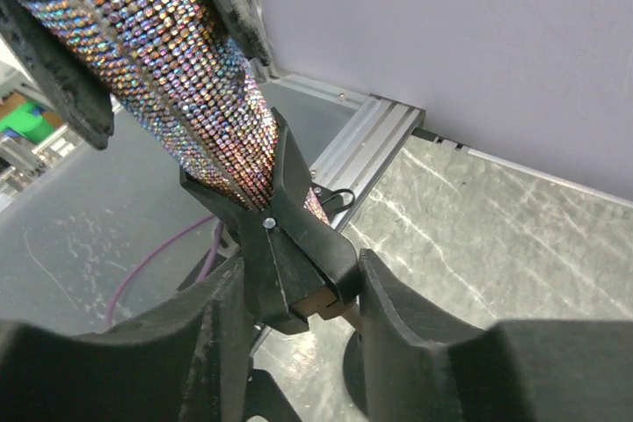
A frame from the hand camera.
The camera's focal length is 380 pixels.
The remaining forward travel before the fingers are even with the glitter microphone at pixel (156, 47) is 0.6 centimetres.
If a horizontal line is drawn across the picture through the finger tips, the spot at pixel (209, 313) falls below it.
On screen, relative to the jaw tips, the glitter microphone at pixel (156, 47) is higher.
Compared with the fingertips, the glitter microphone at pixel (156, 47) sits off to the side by 3.4 centimetres to the left.
